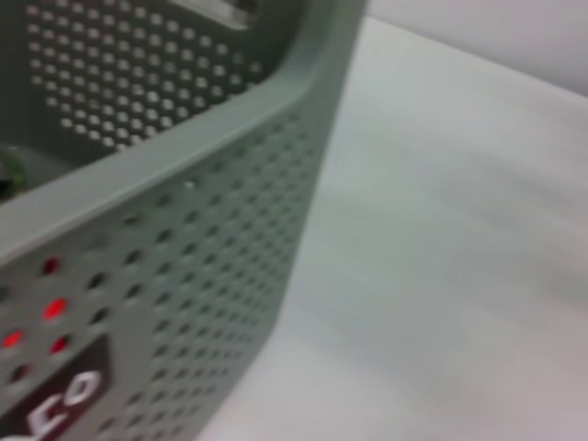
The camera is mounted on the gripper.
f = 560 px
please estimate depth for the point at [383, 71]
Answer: 619 millimetres
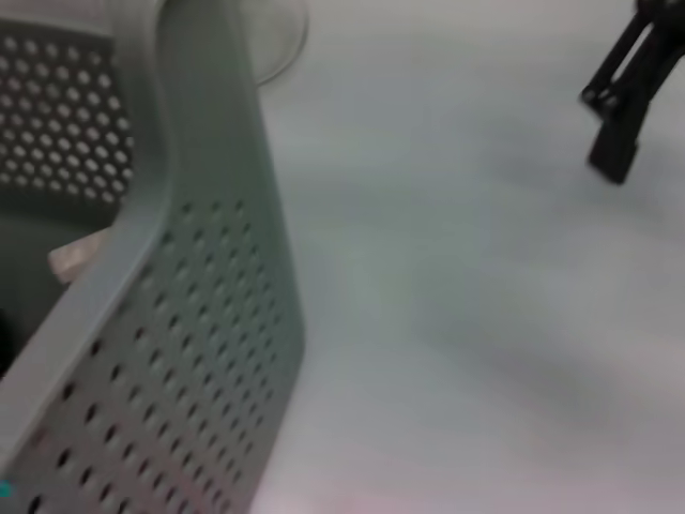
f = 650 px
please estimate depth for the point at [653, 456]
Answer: 247 millimetres
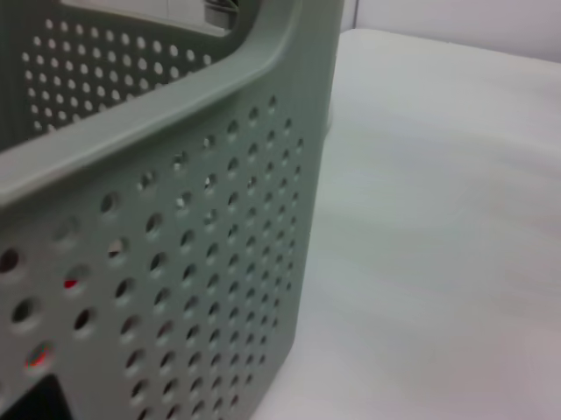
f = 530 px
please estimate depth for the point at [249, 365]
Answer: 188 millimetres
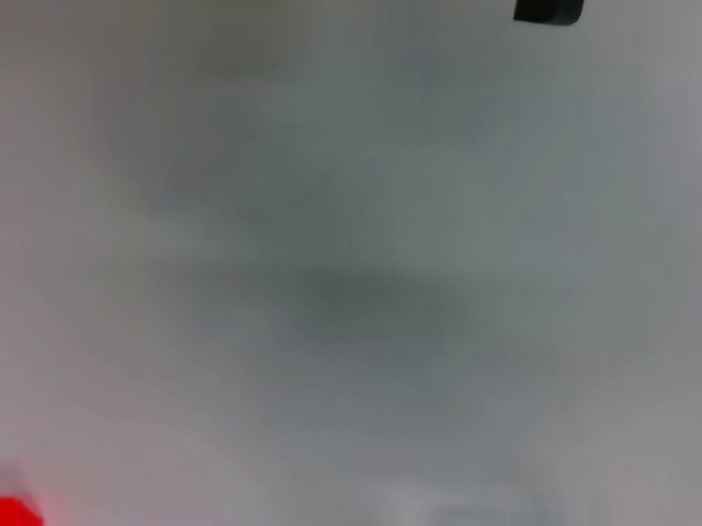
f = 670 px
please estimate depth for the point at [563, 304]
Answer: 206 millimetres
